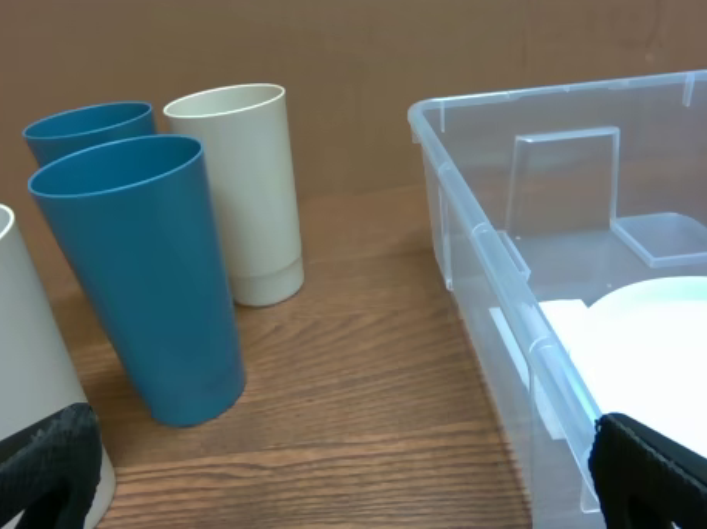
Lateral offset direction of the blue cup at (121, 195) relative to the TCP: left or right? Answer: left
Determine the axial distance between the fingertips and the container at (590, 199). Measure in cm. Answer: 36.8 centimetres
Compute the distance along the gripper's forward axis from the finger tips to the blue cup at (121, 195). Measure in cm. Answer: 14.8 centimetres
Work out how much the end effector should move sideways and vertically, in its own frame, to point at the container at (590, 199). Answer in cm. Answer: right: 22.2 centimetres and down: 8.7 centimetres
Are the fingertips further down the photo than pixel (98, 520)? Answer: no
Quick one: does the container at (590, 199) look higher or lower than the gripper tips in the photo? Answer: higher
